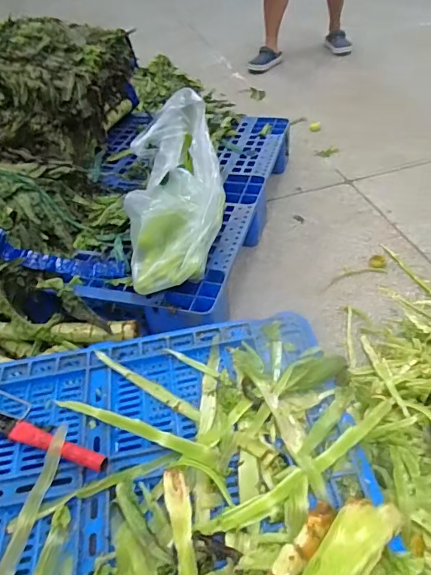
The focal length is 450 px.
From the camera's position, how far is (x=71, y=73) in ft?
4.515

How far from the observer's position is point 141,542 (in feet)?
1.433

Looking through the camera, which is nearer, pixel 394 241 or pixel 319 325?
pixel 319 325

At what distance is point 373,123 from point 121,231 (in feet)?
3.955

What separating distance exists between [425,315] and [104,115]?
1203 mm

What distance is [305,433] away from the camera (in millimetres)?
496

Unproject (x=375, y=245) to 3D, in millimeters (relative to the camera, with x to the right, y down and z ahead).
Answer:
(453, -118, 1278)

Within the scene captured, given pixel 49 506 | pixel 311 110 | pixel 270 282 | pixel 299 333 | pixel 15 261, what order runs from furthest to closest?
pixel 311 110 > pixel 270 282 > pixel 15 261 > pixel 299 333 > pixel 49 506

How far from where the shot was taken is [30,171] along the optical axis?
120.1cm

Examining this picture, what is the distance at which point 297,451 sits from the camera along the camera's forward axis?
486mm

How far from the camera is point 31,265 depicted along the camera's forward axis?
1.056 m

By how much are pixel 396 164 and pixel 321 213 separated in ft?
1.362

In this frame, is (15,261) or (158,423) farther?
(15,261)

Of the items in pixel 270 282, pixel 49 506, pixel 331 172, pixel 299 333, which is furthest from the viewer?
pixel 331 172

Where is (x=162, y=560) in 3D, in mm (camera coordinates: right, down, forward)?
(-50, 258, 426)

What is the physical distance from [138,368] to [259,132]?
46.77 inches

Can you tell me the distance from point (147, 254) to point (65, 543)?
24.72 inches

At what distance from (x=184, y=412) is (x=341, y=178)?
123.3cm

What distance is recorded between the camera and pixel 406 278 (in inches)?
46.05

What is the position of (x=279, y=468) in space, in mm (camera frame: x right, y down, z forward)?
(69, 194, 481)

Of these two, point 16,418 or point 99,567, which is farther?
point 16,418

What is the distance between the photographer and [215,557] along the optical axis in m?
0.424

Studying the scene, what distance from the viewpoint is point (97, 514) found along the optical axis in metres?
0.465
